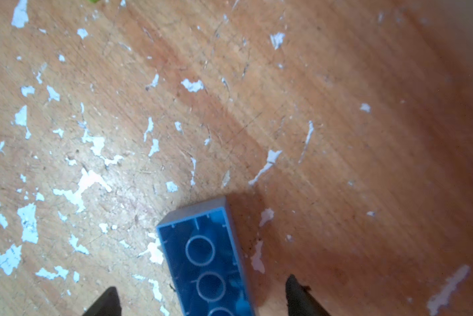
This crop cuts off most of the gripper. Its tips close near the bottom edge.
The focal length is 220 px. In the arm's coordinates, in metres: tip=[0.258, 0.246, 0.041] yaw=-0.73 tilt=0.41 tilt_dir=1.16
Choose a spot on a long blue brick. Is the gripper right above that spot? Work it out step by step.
Long blue brick: pixel (212, 287)
Going straight down, the gripper lands at: (205, 297)
Offset right in the picture ≈ 0.002 m
Offset up in the picture ≈ 0.003 m
Picture right, in the arm's axes = (cos(yaw), sin(yaw)) = (cos(-0.73), sin(-0.73)) = (0.745, -0.667)
Picture up, in the arm's axes = (-sin(yaw), cos(yaw)) = (0.667, 0.745)
Move = offset right × picture right + offset up × picture up = 0.002 × (0.745, -0.667) + 0.003 × (0.667, 0.745) = (0.003, 0.001) m
Goal = tip + move = (0.258, 0.246) + (0.003, 0.001) = (0.261, 0.247) m
Distance to move = √(0.003² + 0.001²) = 0.003 m
Lined up (within 0.02 m)? 0.003 < 0.02, so yes
